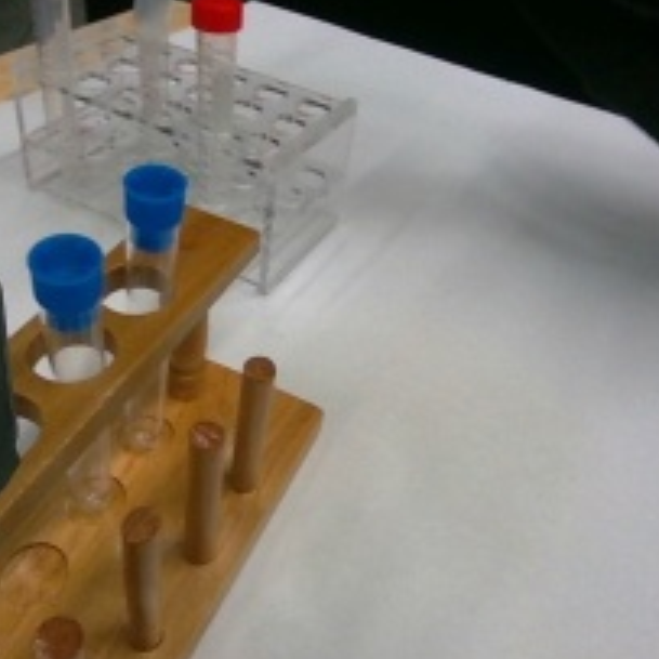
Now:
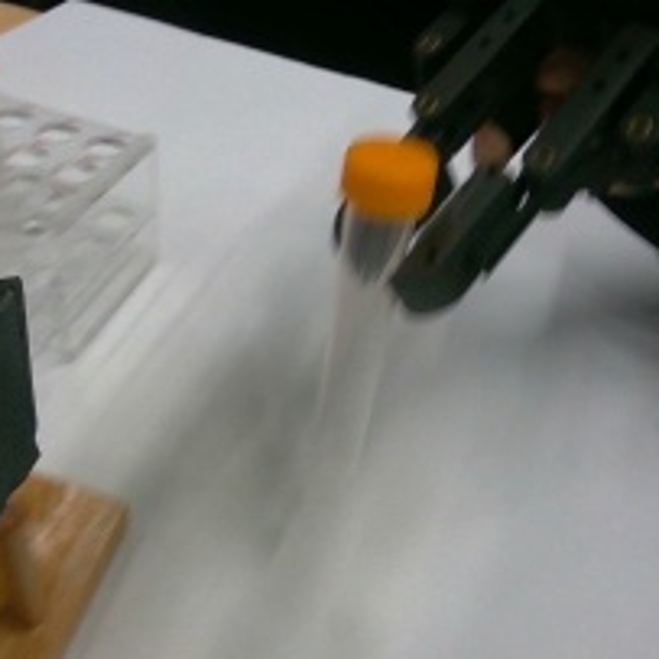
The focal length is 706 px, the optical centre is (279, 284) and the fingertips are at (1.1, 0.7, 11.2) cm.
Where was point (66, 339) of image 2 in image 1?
[265, 273]
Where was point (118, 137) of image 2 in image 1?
[323, 102]
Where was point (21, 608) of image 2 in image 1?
[239, 473]
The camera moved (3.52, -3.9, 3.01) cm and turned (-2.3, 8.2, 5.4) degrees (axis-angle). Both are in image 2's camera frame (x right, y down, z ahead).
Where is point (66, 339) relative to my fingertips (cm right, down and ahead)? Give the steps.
In image 1: (265, 273)
Lens distortion: small
Corrected for the turn = (265, 273) rotated by (2.3, -8.2, -5.4) degrees = (161, 250)
Parallax in x = 161 - 66 = 95 px
Pixels from centre = 161 - 279 = -118 px
Depth = (focal length · move right - pixels from centre · move ahead) / parallax = (706 · 3.52 - (-118) · 3.01) / 95 = (2485.12 - (-355.18)) / 95 = 2840.3 / 95 = 29.9 cm
Right of the camera = (x - centre x) · depth / focal length = (66 - 279) · 29.9 / 706 = -9.0 cm
Down from the camera = (y - centre y) · depth / focal length = (339 - 284) · 29.9 / 706 = 2.3 cm
Offset = (right, down, depth) - fingertips = (-9.0, 2.3, 29.9) - (1.1, 0.7, 11.2) = (-10.1, 1.6, 18.7) cm
Would closing now pinch that exact spot? no
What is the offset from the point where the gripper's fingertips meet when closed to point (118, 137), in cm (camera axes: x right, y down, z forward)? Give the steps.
In image 1: (323, 102)
Lens distortion: small
Corrected for the turn = (323, 102) rotated by (2.3, -8.2, -5.4) degrees = (203, 72)
Parallax in x = 203 - 118 = 85 px
Pixels from centre = 203 - 279 = -76 px
Depth = (focal length · move right - pixels from centre · move ahead) / parallax = (706 · 3.52 - (-76) · 3.01) / 85 = (2485.12 - (-228.76)) / 85 = 2713.88 / 85 = 31.9 cm
Right of the camera = (x - centre x) · depth / focal length = (118 - 279) · 31.9 / 706 = -7.3 cm
Down from the camera = (y - centre y) · depth / focal length = (137 - 284) · 31.9 / 706 = -6.6 cm
Offset = (right, down, depth) - fingertips = (-7.3, -6.6, 31.9) - (1.1, 0.7, 11.2) = (-8.4, -7.3, 20.7) cm
Would closing now pinch that exact spot? no
